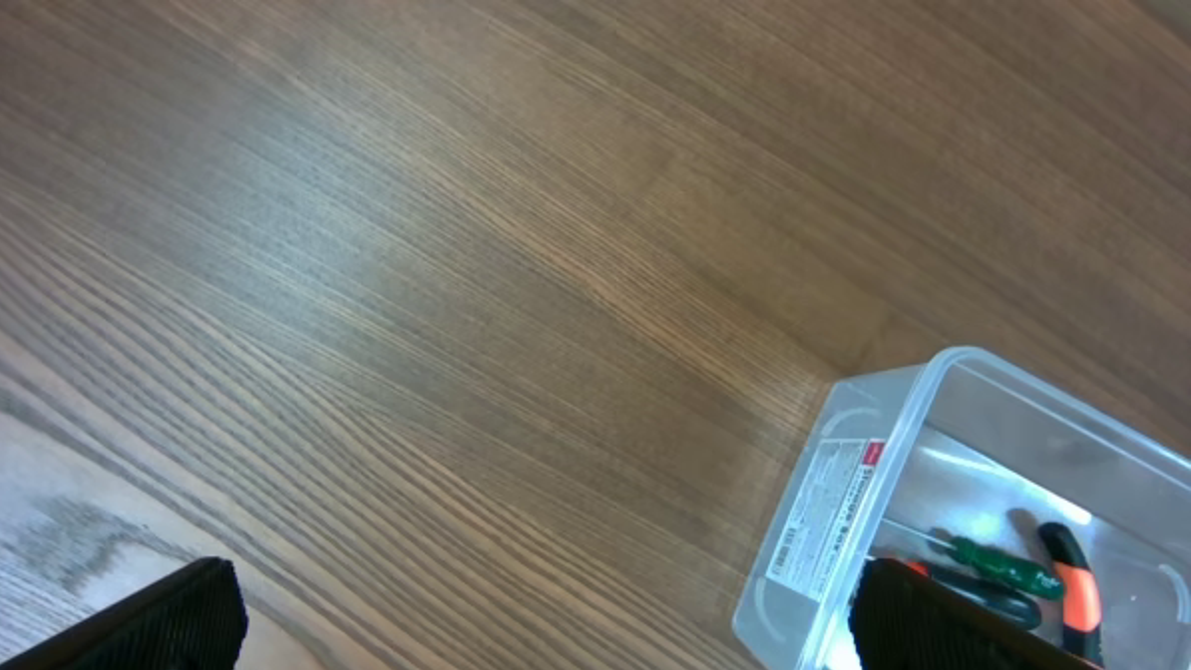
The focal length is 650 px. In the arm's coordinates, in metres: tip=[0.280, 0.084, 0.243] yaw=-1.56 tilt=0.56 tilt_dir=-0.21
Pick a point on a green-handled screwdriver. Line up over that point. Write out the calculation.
Green-handled screwdriver: pixel (1006, 569)
Where the gripper would land: (487, 465)
Offset right in the picture ≈ 0.299 m
Offset up in the picture ≈ -0.060 m
Picture right, in the arm's axes = (cos(yaw), sin(yaw)) = (cos(-1.56), sin(-1.56)) = (0.011, -1.000)
Picture up, in the arm's axes = (-sin(yaw), cos(yaw)) = (1.000, 0.011)
Move = offset right × picture right + offset up × picture up = 0.299 × (0.011, -1.000) + (-0.060) × (1.000, 0.011) = (-0.057, -0.300) m
Goal = tip + move = (0.280, 0.084) + (-0.057, -0.300) = (0.223, -0.216) m
Length of the move = √((-0.057)² + (-0.300)²) = 0.305 m
Lined up already (within 0.02 m)? 0.305 ≥ 0.02, so no
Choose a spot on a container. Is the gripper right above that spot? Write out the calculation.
Container: pixel (958, 449)
Where the gripper would land: (487, 465)
Offset right in the picture ≈ 0.281 m
Offset up in the picture ≈ 0.008 m
Picture right, in the arm's axes = (cos(yaw), sin(yaw)) = (cos(-1.56), sin(-1.56)) = (0.011, -1.000)
Picture up, in the arm's axes = (-sin(yaw), cos(yaw)) = (1.000, 0.011)
Move = offset right × picture right + offset up × picture up = 0.281 × (0.011, -1.000) + 0.008 × (1.000, 0.011) = (0.011, -0.281) m
Goal = tip + move = (0.280, 0.084) + (0.011, -0.281) = (0.291, -0.197) m
Length of the move = √(0.011² + (-0.281)²) = 0.281 m
Lined up (within 0.02 m)? 0.281 ≥ 0.02, so no
